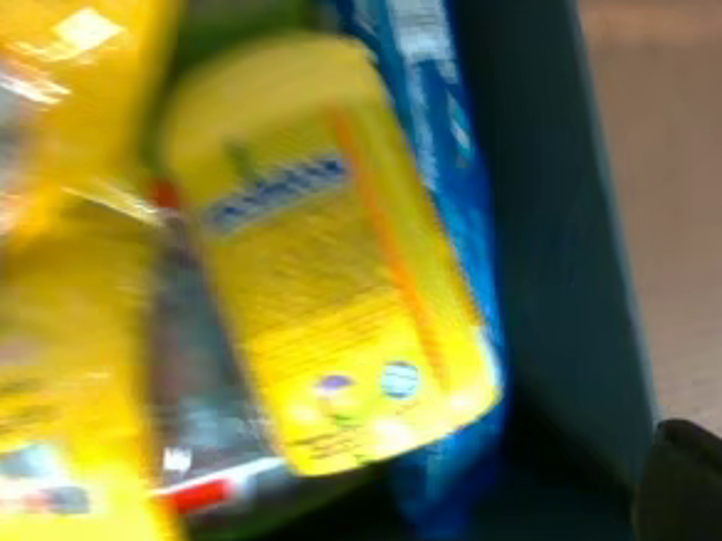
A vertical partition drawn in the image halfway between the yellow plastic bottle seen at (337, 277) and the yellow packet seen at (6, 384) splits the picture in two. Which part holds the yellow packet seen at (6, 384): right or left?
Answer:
Left
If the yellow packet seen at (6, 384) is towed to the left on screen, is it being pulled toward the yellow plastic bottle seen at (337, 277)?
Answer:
No
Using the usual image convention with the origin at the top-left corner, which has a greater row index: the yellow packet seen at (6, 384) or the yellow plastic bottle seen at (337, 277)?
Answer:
The yellow packet
